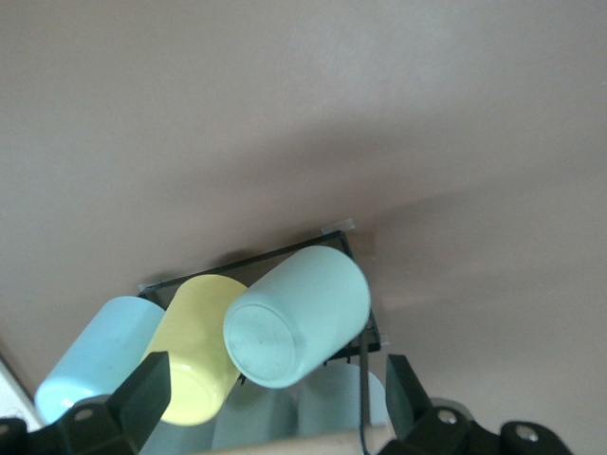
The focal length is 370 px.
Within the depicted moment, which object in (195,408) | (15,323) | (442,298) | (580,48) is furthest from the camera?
(15,323)

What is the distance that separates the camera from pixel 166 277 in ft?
1.28

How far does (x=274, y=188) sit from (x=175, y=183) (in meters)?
0.10

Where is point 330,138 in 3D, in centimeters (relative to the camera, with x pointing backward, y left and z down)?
(-32.0, -2.1, -7.9)

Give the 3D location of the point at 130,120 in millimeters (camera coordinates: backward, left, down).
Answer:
(-335, 161, -99)

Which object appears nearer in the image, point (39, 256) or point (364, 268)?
point (364, 268)

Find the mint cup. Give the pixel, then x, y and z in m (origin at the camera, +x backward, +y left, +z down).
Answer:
(299, 315), at (-0.202, 0.004, 0.048)

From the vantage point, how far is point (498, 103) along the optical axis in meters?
0.29

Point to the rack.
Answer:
[285,254]

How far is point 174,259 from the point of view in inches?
14.97

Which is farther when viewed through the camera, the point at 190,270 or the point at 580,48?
the point at 190,270

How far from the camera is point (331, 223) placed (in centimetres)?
34.7

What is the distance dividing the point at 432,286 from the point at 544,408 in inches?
7.68

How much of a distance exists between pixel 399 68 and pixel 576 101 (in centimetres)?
14.2

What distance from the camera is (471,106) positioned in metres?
0.30

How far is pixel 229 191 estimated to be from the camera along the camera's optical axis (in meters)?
0.35

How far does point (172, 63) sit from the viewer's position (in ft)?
1.03

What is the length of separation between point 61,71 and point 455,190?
368 millimetres

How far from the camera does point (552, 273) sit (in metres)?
0.34
